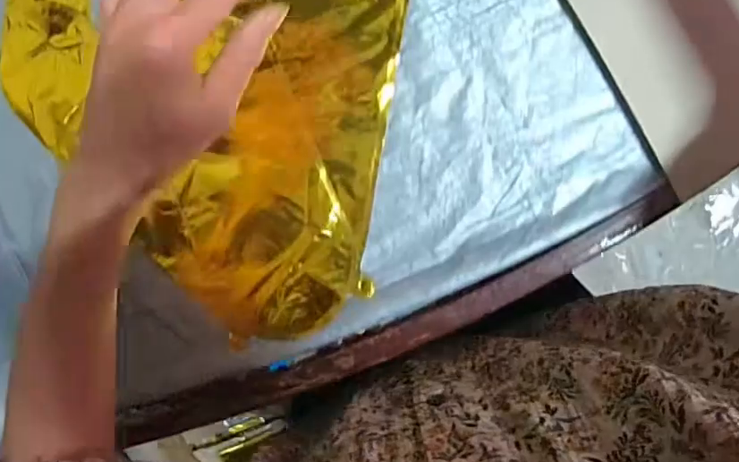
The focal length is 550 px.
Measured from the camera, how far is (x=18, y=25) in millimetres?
415

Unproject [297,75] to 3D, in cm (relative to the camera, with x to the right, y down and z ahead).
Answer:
(-5.4, -11.5, 39.8)

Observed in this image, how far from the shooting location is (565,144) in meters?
0.383

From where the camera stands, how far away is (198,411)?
1.291 feet

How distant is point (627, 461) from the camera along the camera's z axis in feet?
0.783

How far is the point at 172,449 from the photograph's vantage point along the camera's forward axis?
98.5cm

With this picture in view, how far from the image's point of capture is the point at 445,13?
0.381m

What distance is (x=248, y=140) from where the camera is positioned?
1.349ft

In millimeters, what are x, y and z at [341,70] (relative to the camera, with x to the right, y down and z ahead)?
(-21, -117, 392)

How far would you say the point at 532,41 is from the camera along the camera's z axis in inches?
14.78

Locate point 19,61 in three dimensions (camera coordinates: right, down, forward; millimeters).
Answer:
(-328, -139, 419)

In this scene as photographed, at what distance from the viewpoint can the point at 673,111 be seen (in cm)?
35.3
